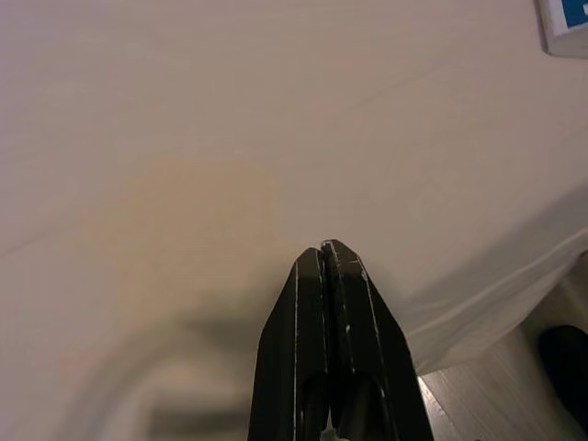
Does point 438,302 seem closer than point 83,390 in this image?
No

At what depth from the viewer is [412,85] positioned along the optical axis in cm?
19.5

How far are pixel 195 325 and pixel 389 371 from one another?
0.102m

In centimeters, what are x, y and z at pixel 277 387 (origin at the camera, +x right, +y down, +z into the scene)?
(-0.3, 2.9, 6.6)

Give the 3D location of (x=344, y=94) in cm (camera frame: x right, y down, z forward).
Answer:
(2.4, -6.5, 19.5)

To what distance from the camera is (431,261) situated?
165mm

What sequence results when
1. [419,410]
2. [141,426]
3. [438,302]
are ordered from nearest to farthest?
[419,410] < [141,426] < [438,302]

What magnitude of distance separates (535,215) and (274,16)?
178 millimetres

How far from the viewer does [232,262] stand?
0.159 meters

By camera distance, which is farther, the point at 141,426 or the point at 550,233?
the point at 550,233

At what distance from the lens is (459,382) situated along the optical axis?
55.0cm

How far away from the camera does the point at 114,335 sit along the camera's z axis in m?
0.147

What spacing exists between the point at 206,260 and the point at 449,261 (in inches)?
4.17

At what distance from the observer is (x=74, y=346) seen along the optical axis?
5.75 inches

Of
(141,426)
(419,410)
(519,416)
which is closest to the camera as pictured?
(419,410)

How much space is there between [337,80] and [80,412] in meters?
0.186

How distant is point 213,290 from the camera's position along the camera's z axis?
0.154 meters

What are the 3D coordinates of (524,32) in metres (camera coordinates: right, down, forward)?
(0.124, -0.103, 0.205)

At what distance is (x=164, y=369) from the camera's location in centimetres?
14.4

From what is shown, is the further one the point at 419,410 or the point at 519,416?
the point at 519,416

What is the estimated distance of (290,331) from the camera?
0.240 feet

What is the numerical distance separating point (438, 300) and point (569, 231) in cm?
8.1

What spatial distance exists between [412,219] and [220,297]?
8.9 cm
